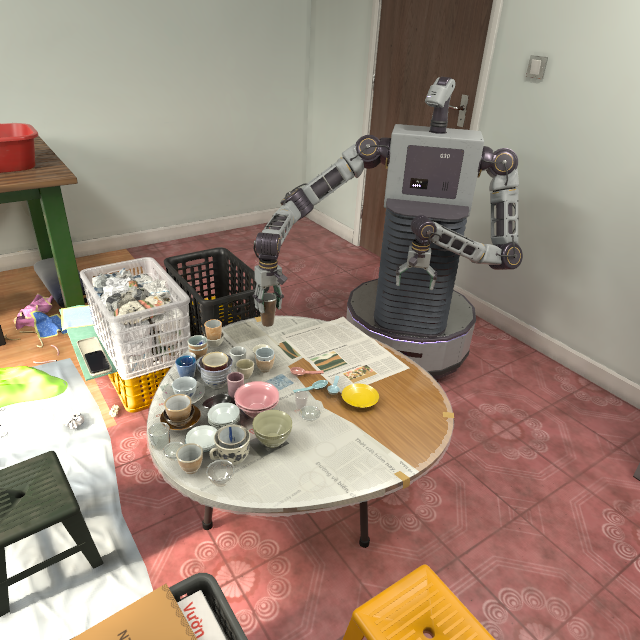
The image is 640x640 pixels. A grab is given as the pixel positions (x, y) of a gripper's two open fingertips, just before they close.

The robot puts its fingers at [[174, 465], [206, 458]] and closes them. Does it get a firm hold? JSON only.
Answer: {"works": true}

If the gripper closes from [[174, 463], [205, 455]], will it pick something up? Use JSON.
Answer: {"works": true}

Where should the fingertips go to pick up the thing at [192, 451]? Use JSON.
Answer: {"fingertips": [[173, 464], [207, 458]]}

